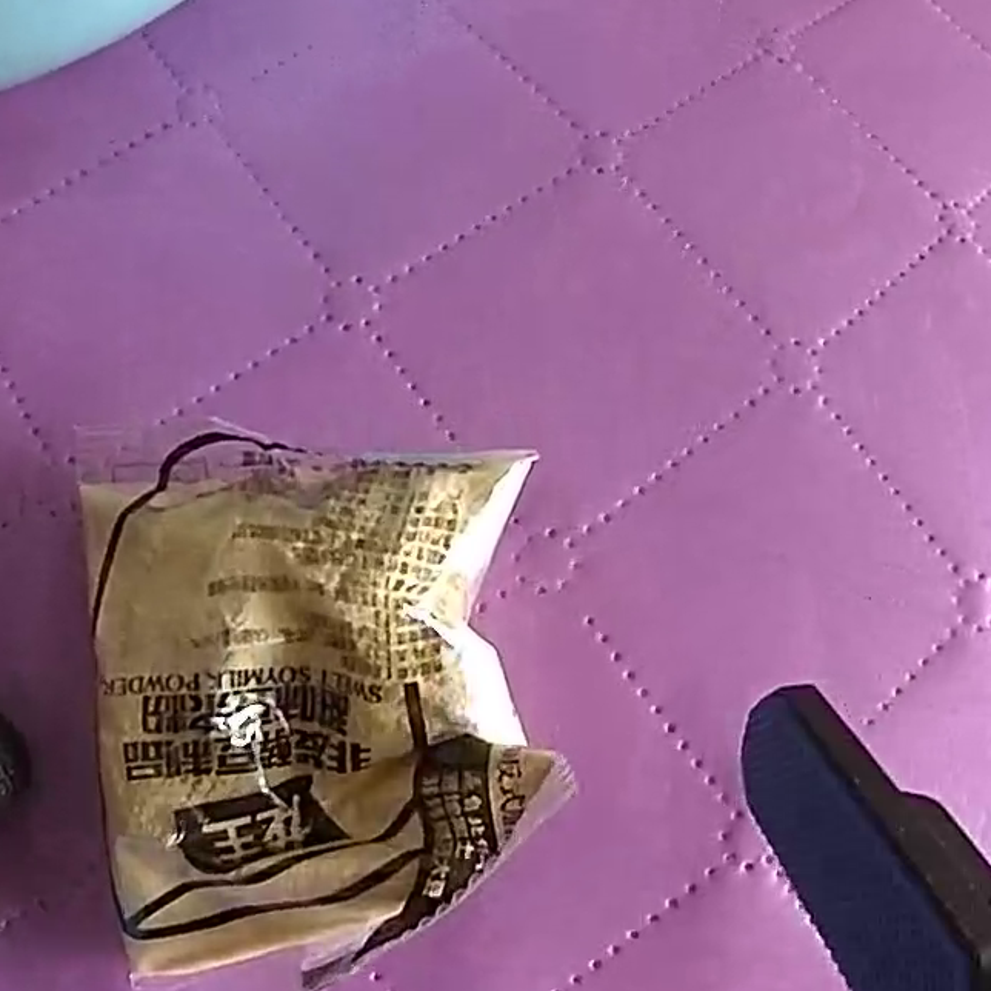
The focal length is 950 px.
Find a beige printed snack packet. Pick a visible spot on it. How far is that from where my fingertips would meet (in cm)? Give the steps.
Where the fingertips would meet: pixel (370, 682), depth ≈ 12.9 cm
Beige printed snack packet: pixel (314, 760), depth ≈ 12.7 cm
Forward = object depth - fingertip depth = 12.7 - 12.9 = -0.2 cm
Right of the fingertips ≈ -0.8 cm
Down from the fingertips ≈ 1.1 cm
Distance = √(forward² + right² + down²) = √((-0.2)² + (-0.8)² + 1.1²) = 1.4 cm
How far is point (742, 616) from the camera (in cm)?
14.9
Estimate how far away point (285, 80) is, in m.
0.193
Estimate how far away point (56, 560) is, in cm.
15.5
